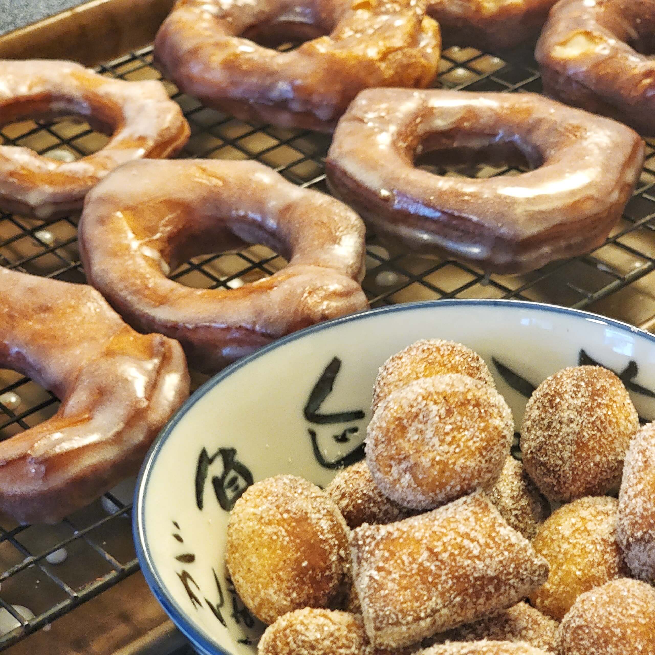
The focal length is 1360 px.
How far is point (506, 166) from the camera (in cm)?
46.4
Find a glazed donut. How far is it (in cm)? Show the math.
Pixel: (486, 204)
Edge pixels: (329, 157), (630, 191)
Span in pixels = √((630 − 329)² + (191 − 157)²) = 303 px
Physical span ≈ 9.5 cm
Distance from the camera = focal length × physical span / span in pixels = 1360 × 9.5 / 303 = 42.6 cm
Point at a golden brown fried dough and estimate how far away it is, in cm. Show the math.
Pixel: (441, 570)
Edge pixels: (358, 591), (531, 546)
Span in pixels = √((531 − 358)² + (591 − 546)²) = 179 px
Physical span ≈ 3.8 cm
Distance from the camera = focal length × physical span / span in pixels = 1360 × 3.8 / 179 = 28.9 cm
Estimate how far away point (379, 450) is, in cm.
30.8
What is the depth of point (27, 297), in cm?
39.2
